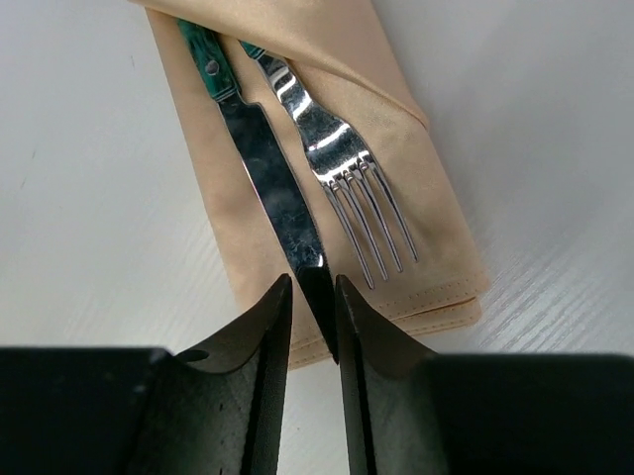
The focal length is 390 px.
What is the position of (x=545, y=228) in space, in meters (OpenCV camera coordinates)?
(0.082, -0.003, 0.138)

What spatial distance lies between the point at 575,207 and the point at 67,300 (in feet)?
0.83

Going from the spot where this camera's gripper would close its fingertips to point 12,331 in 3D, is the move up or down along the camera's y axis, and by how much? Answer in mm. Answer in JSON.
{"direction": "down", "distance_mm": 40}

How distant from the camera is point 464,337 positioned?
15.1cm

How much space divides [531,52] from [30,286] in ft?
0.92

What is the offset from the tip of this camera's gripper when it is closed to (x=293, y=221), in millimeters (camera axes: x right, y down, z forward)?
(-7, -24, 7)

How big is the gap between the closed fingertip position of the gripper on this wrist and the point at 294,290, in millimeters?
13

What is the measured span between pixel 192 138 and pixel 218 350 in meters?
0.12

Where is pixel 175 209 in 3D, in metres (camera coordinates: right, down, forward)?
(-0.069, -0.014, 0.189)

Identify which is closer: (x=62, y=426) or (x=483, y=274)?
(x=62, y=426)

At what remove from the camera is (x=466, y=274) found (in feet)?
0.46

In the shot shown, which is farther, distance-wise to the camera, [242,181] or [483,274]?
[242,181]

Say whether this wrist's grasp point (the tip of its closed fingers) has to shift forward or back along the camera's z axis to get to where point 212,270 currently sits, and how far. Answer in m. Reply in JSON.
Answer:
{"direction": "forward", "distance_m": 0.036}

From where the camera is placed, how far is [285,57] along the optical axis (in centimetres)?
15.1

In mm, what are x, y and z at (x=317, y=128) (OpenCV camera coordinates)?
(0, -42, 149)

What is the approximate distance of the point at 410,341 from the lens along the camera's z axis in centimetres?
8.5

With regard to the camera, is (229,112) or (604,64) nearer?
(604,64)

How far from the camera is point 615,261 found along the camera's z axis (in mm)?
133

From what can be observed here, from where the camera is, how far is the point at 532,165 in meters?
0.14

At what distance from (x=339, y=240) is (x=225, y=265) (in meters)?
0.05

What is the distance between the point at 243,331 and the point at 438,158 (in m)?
0.09

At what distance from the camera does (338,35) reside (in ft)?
0.46

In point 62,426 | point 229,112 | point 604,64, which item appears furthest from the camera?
point 229,112

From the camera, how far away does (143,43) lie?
18.5cm

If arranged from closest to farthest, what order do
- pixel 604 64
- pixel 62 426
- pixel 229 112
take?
pixel 62 426 → pixel 604 64 → pixel 229 112

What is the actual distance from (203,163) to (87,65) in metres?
0.09

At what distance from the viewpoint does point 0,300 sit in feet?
0.78
